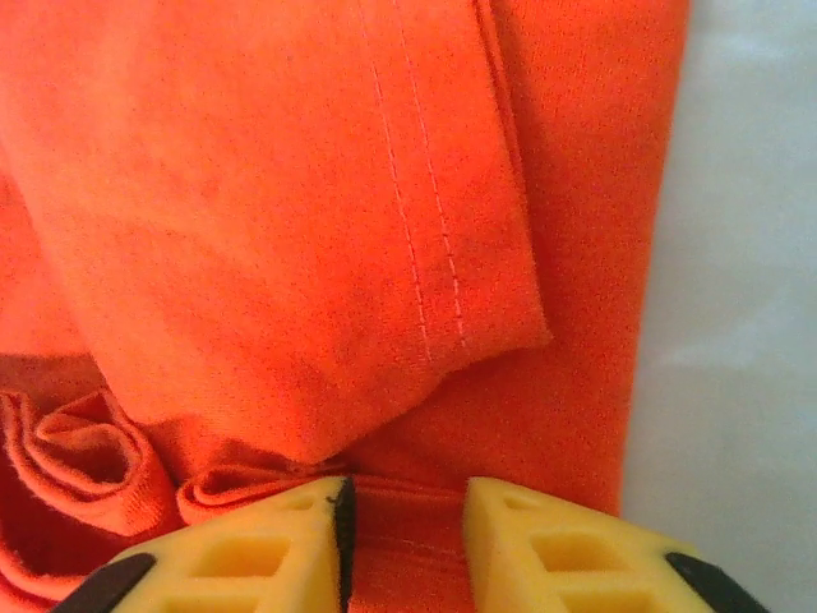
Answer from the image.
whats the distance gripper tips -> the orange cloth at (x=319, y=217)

0.054 m.

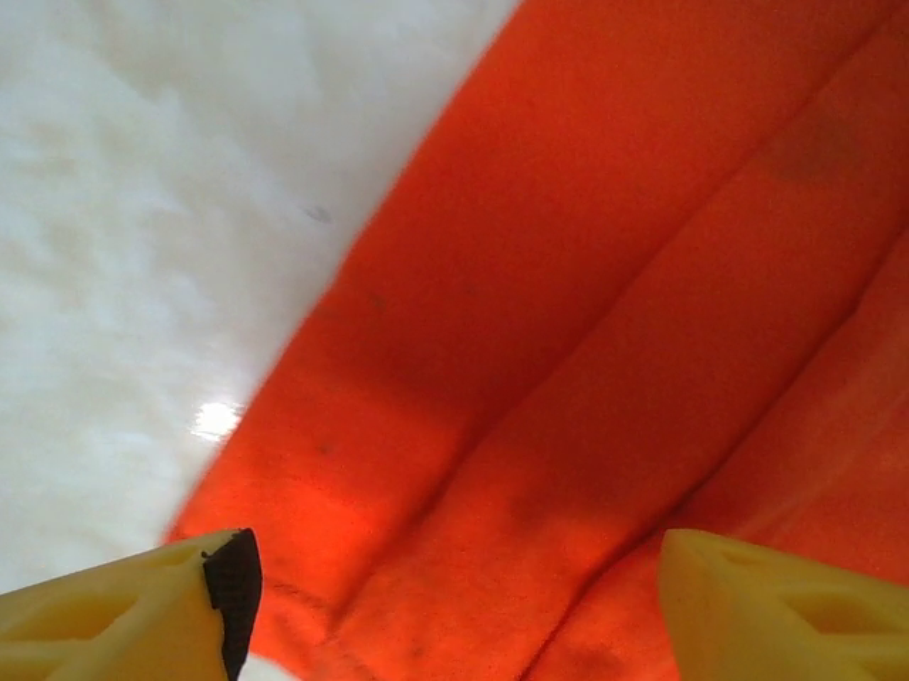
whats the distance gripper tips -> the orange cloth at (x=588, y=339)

0.057 m.

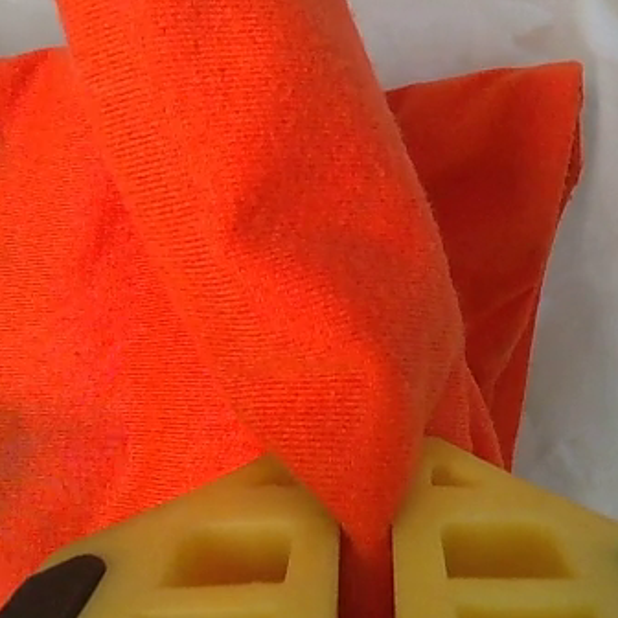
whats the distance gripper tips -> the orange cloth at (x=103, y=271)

0.064 m.

